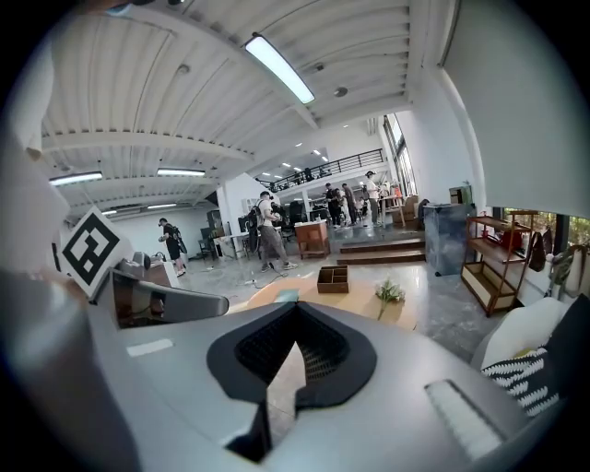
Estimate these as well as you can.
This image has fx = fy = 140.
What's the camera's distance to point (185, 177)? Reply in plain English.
10.7 feet or so.

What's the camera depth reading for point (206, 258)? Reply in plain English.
It's 15.7 feet away.

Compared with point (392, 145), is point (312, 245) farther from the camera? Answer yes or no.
no

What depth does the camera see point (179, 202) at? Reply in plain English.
Estimated at 14.0 feet.

